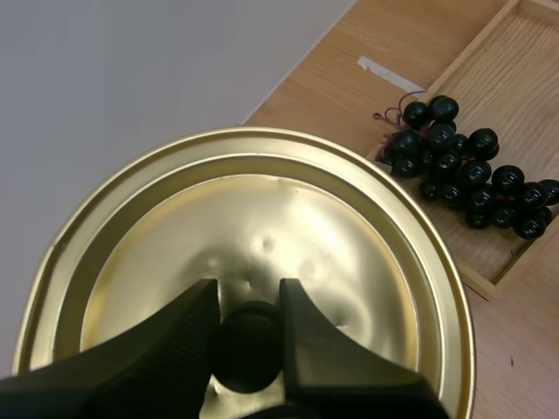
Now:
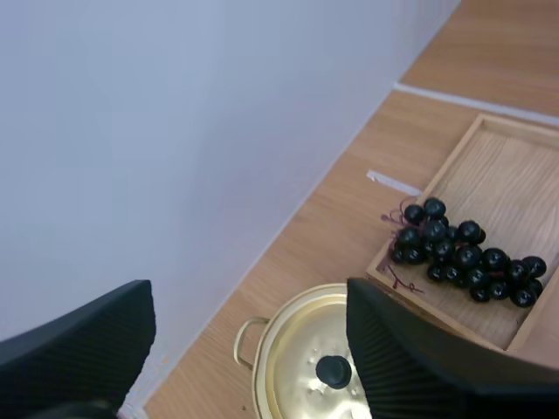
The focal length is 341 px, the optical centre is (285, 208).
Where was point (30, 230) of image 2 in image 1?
out of view
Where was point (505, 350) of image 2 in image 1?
[494, 284]
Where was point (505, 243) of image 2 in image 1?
[516, 161]
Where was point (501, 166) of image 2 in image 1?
[530, 64]
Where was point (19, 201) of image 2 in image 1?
out of view
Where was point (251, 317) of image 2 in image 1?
hidden
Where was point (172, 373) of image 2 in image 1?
hidden
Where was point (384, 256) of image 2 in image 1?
hidden
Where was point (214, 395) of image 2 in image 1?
hidden
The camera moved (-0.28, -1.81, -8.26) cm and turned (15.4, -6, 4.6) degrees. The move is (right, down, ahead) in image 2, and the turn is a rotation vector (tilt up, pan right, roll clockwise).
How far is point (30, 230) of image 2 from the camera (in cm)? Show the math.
Same point in image 1: out of view, so can't triangulate
Depth by eye ≈ 26.2 cm
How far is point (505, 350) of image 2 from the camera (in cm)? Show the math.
Same point in image 1: (494, 284)
Lens distortion: small
With the camera's turn undone = (494, 284) rotated by (-15.4, 6, -4.6) degrees = (583, 377)
Parallax in x = 583 − 505 = 78 px
Pixels from centre = 583 − 285 = 298 px
Depth = (focal length × move right − pixels from centre × move ahead) ÷ parallax = (341 × (-0.28) − 298 × (-8.26)) ÷ 78 = (-95.48 − (-2461.48)) ÷ 78 = 2366 ÷ 78 = 30.3 cm
